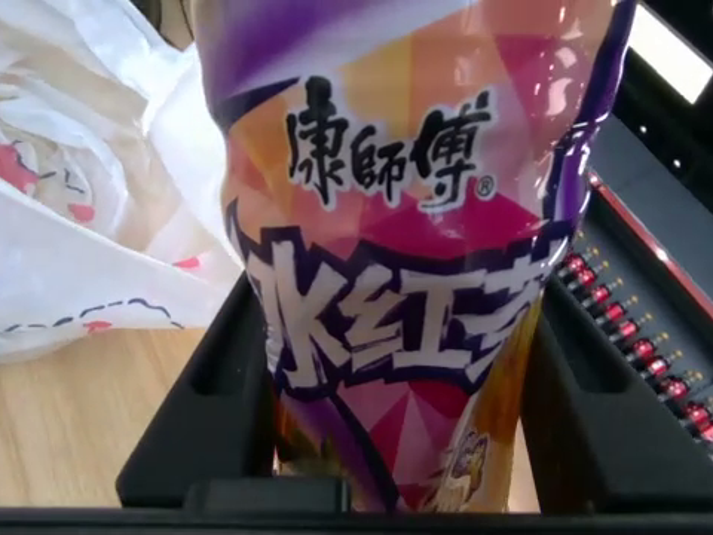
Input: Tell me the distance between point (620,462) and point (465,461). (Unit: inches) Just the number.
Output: 1.1
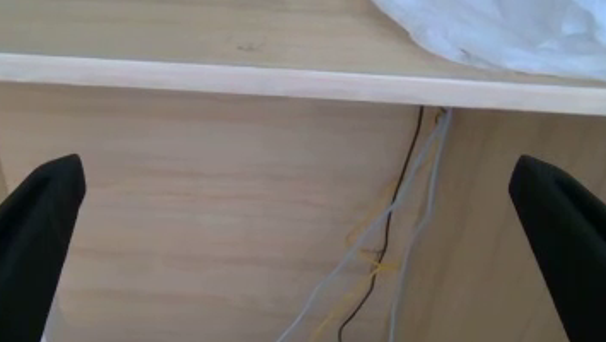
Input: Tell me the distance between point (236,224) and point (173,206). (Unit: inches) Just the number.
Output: 4.8
